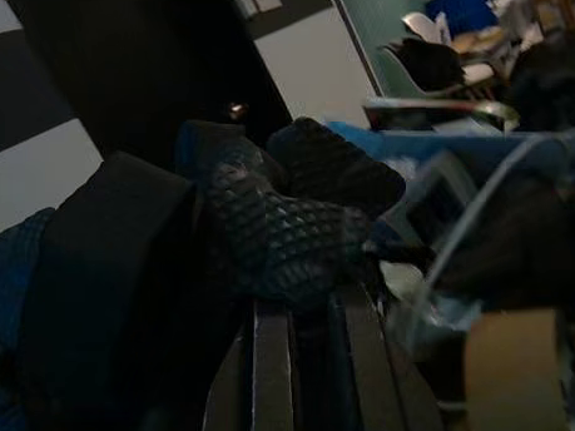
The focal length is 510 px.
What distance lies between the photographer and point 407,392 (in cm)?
7.4

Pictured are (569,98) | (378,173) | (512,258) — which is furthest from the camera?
(569,98)

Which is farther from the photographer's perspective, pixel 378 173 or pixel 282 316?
pixel 378 173

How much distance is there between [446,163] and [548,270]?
3.73 inches

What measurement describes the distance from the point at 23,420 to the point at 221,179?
0.061m

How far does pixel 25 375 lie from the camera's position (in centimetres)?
9.4

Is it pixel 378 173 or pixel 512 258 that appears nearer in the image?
pixel 378 173

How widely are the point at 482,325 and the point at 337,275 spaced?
13.9 cm

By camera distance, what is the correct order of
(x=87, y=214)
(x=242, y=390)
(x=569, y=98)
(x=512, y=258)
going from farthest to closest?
(x=569, y=98)
(x=512, y=258)
(x=87, y=214)
(x=242, y=390)

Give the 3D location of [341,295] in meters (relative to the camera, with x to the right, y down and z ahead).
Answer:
(0.009, 0.014, 0.089)

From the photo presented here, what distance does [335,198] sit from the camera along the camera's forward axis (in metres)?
0.124

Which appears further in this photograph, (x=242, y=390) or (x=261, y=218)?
(x=261, y=218)

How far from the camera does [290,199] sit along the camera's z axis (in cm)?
9.8

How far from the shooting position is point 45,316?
0.298 ft

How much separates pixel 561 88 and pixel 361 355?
1.745 feet

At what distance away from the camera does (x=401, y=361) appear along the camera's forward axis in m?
0.078

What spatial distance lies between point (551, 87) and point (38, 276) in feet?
1.791

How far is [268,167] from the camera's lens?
0.383ft

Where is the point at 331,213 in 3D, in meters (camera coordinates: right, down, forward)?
(0.008, 0.000, 0.099)

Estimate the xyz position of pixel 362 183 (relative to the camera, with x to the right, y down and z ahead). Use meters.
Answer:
(0.019, -0.008, 0.129)

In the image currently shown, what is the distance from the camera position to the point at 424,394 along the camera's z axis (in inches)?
2.92

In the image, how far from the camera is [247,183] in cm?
10.1

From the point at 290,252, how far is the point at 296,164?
39 mm
